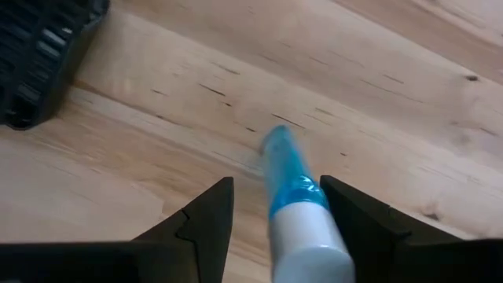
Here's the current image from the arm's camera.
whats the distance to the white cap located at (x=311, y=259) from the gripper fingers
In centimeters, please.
5 cm.
